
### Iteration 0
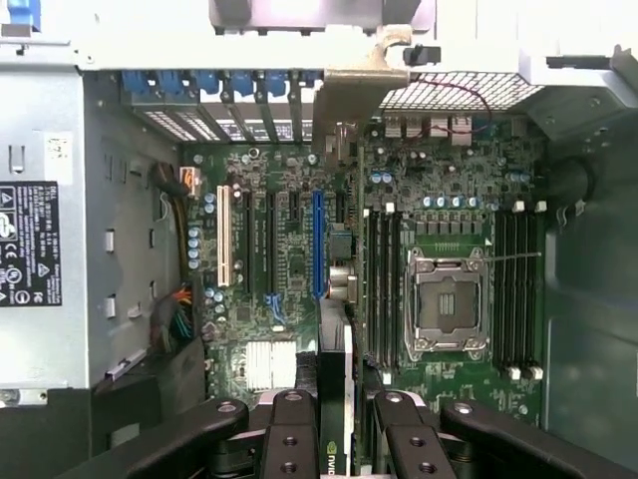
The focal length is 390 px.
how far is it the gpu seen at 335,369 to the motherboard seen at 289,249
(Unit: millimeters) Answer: approximately 228 mm
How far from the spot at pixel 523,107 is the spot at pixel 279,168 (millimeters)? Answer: approximately 201 mm
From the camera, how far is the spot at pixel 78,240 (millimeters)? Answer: approximately 200 mm
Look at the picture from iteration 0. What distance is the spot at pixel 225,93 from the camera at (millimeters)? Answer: approximately 234 mm
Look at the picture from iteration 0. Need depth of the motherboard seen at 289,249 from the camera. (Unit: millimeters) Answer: approximately 347 mm

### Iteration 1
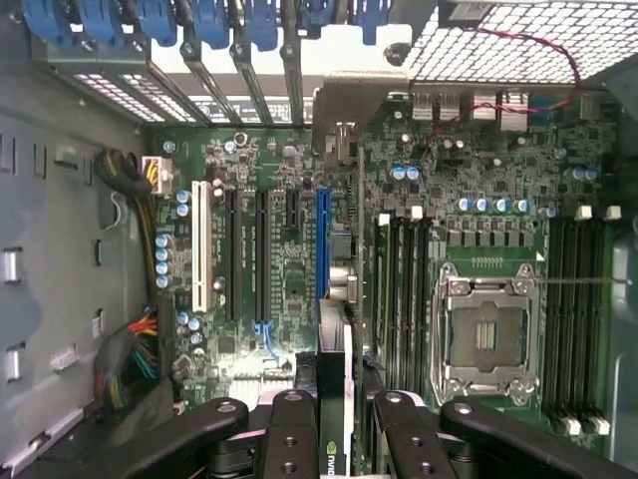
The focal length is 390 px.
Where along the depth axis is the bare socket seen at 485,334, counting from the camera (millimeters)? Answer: approximately 274 mm
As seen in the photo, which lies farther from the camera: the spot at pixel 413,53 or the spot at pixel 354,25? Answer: the spot at pixel 413,53
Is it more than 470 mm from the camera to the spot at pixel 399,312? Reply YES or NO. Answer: NO

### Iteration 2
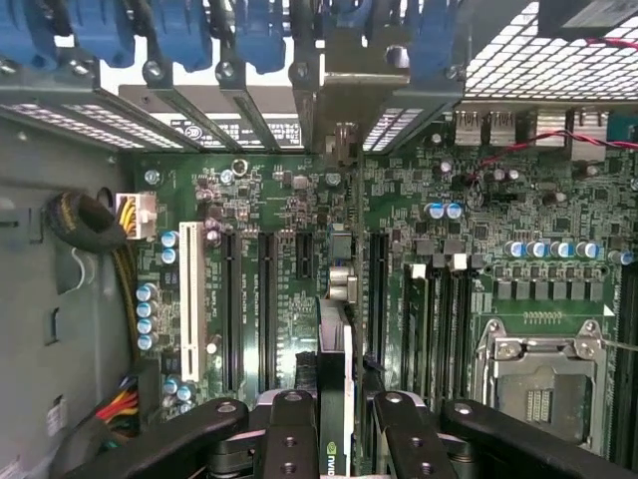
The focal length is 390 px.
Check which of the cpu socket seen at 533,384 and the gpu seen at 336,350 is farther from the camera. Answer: the cpu socket
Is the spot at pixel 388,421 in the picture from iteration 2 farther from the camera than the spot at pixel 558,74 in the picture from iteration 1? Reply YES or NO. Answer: NO
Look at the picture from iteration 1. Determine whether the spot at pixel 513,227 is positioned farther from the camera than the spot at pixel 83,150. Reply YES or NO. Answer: YES
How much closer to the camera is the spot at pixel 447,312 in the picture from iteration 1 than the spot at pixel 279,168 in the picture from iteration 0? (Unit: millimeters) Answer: 74 mm
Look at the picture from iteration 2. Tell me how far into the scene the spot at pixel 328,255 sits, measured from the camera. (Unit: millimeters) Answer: approximately 218 mm
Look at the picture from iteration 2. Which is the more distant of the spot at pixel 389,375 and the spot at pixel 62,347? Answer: the spot at pixel 389,375
